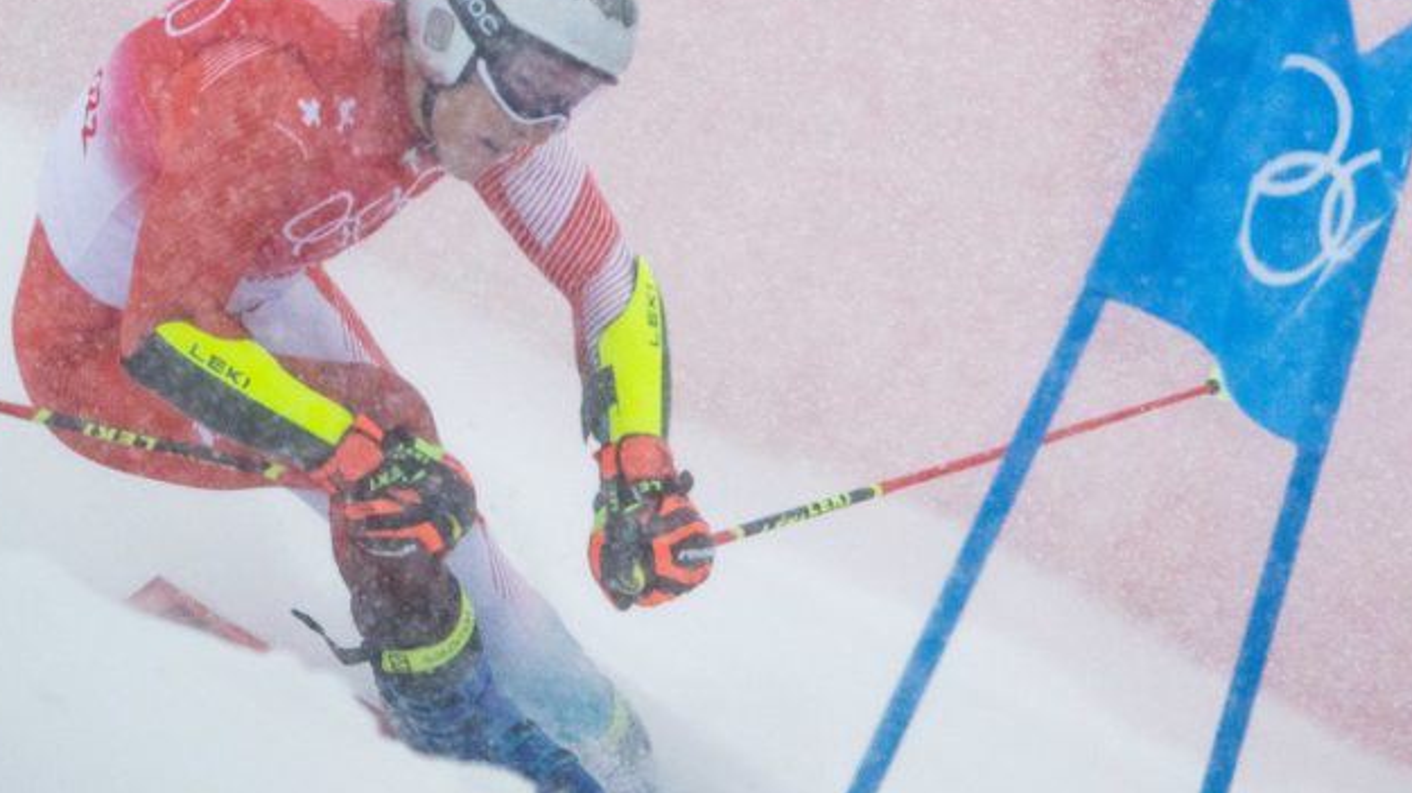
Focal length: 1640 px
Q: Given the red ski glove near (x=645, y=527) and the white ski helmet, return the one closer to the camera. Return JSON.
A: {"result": "white ski helmet"}
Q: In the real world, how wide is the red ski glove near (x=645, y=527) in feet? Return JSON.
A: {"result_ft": 0.5}
